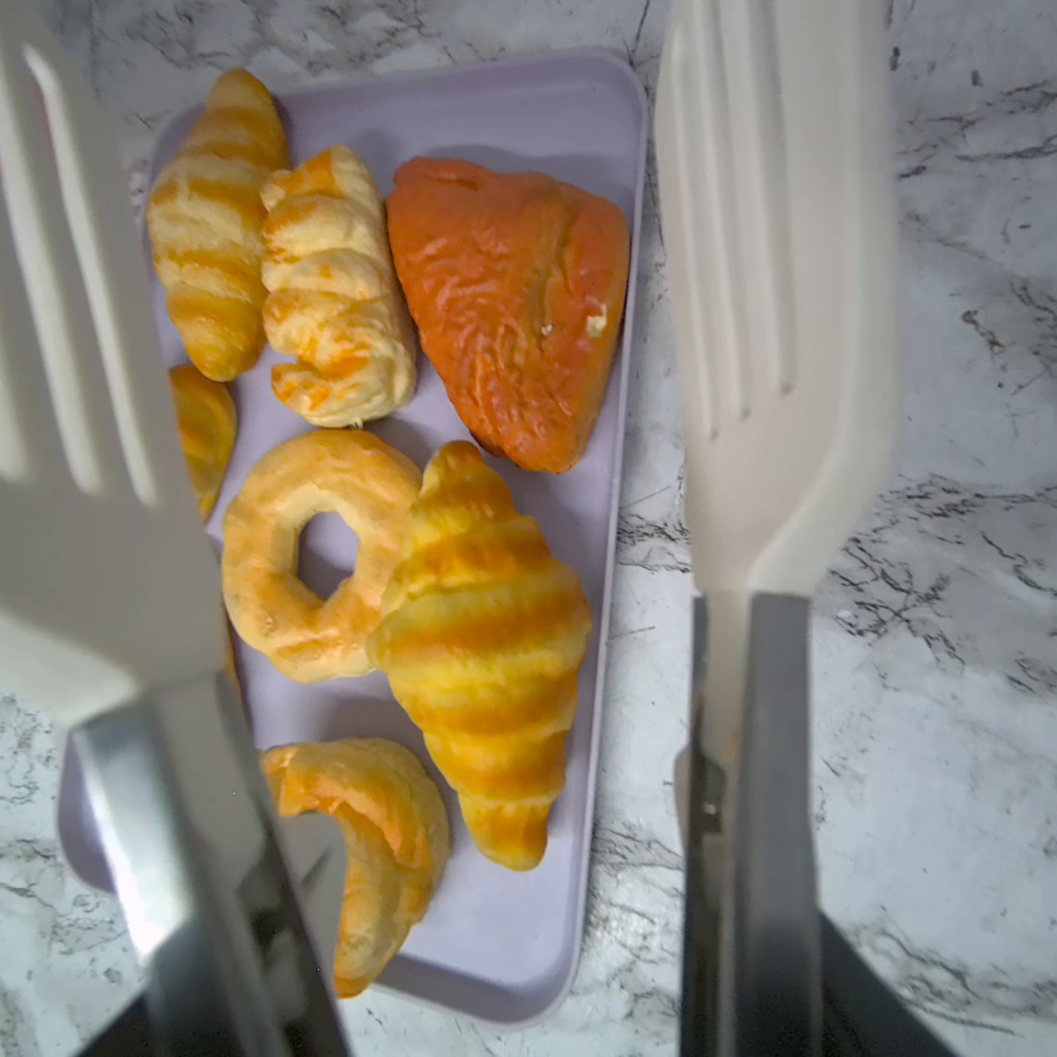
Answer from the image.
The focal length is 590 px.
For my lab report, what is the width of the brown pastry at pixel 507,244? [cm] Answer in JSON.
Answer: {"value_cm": 8.6}
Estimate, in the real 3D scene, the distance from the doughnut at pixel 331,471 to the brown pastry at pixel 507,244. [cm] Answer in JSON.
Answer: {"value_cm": 11.4}
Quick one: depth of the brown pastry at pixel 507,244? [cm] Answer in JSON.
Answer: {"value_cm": 22.3}
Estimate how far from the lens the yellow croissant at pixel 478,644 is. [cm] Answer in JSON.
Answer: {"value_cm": 19.9}
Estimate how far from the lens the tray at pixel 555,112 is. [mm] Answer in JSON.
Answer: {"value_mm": 270}
